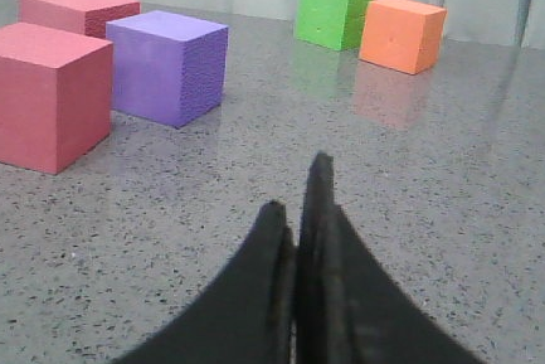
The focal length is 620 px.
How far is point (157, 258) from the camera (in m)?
0.277
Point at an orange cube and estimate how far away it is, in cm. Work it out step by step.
Location: (403, 28)
Edge pixels: (363, 27), (440, 42)
Size in pixels = √((440 - 363)² + (42 - 27)²) = 78 px
Real size ≈ 8.1 cm
Depth = focal length · real size / size in pixels = 620 · 8.1 / 78 = 64.4 cm
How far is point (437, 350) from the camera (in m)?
0.071
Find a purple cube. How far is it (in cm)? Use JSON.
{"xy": [169, 53], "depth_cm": 39.6}
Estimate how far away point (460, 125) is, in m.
0.487
